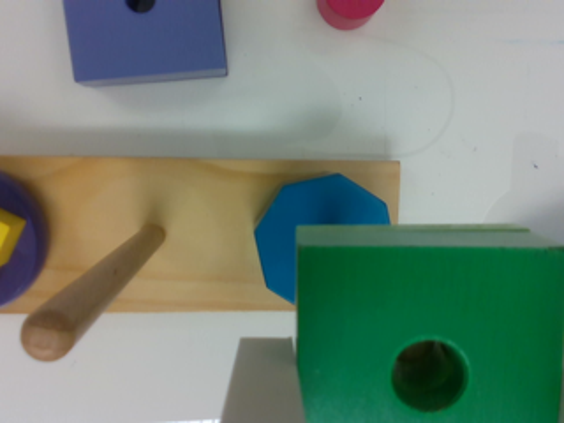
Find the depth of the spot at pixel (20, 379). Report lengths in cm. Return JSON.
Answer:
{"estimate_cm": 32.5}
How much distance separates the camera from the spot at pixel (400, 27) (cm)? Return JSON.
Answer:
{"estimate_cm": 31.7}
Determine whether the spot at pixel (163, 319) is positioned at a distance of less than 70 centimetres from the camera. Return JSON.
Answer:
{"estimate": true}
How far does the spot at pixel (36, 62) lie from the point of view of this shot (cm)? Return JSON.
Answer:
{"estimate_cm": 30.6}
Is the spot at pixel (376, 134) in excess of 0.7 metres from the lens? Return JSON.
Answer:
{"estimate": false}
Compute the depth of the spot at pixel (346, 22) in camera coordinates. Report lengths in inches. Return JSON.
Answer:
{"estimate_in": 11.7}
